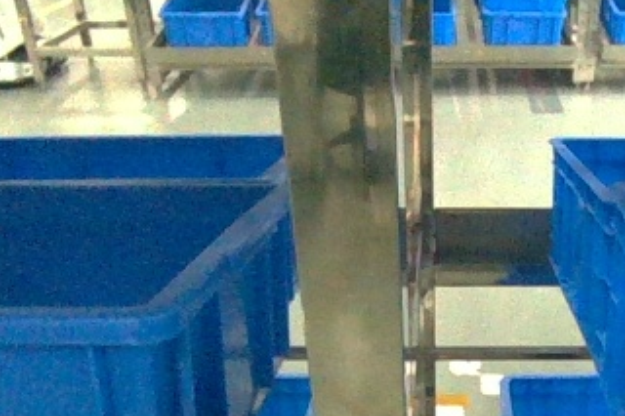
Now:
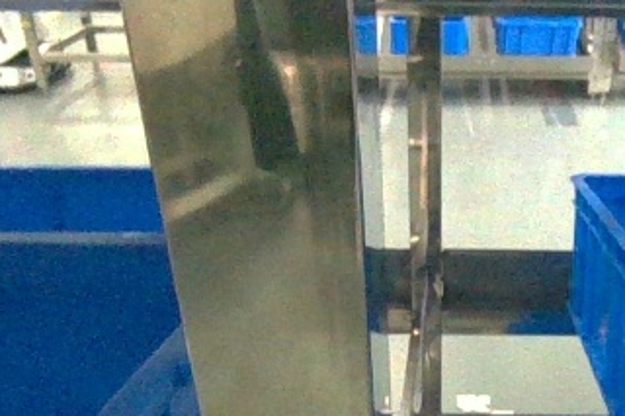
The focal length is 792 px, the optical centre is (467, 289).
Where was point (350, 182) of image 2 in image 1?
[385, 33]
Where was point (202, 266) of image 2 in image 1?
[295, 89]
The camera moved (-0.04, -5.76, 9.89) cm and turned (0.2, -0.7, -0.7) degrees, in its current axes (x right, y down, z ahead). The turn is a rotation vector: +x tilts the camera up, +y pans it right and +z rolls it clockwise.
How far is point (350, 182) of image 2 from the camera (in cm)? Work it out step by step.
Same point in image 1: (385, 33)
Lens distortion: small
Without the rotation = (385, 33) rotated by (-0.2, 0.7, 0.7) degrees = (398, 35)
Disparity in y = 35 - 182 = -147 px
Pixels from centre = 35 - 289 = -254 px
Depth = (focal length · move down - pixels from centre · move ahead) / disparity = (792 · (-5.76) - (-254) · 9.89) / (-147) = (-4561.92 - (-2512.06)) / (-147) = -2049.86 / (-147) = 13.9 cm
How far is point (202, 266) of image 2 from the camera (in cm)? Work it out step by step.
Same point in image 1: (295, 89)
Lens distortion: small
Without the rotation = (295, 89) rotated by (-0.2, 0.7, 0.7) degrees = (308, 90)
Disparity in y = 90 - 266 = -176 px
Pixels from centre = 90 - 289 = -199 px
Depth = (focal length · move down - pixels from centre · move ahead) / disparity = (792 · (-5.76) - (-199) · 9.89) / (-176) = (-4561.92 - (-1968.11)) / (-176) = -2593.81 / (-176) = 14.7 cm
